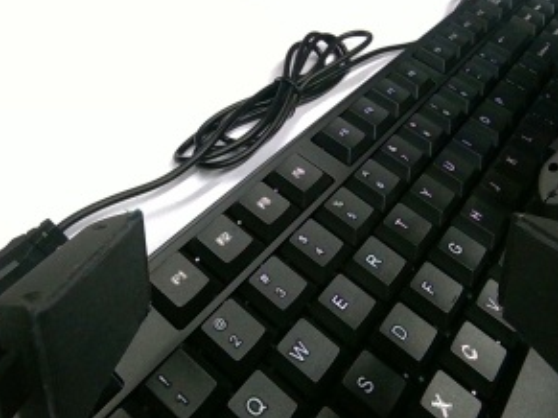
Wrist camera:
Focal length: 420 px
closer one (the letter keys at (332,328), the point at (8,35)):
the letter keys at (332,328)
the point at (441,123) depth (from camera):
17.7 centimeters
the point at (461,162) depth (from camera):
16.3 centimeters
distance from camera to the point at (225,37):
23.3 centimeters
